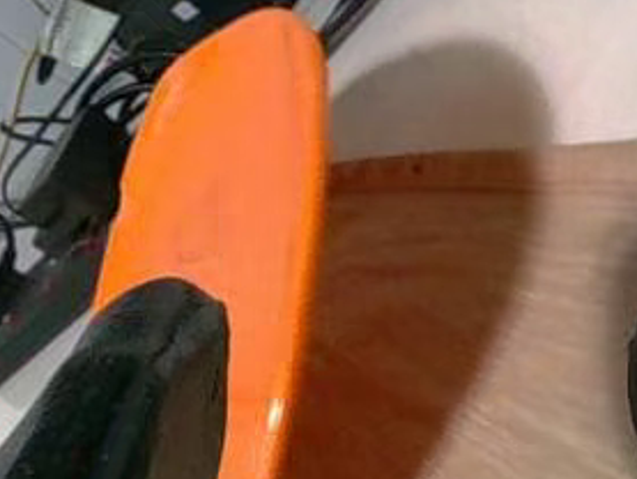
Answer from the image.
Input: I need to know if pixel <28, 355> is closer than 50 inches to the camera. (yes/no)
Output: Yes
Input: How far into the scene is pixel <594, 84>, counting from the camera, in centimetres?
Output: Roughly 25.7 centimetres
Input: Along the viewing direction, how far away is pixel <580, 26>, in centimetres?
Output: Roughly 28.5 centimetres
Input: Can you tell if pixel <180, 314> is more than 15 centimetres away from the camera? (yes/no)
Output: No
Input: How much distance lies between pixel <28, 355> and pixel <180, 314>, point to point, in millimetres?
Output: Roughly 586 millimetres
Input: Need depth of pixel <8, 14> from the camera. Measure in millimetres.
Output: Roughly 788 millimetres
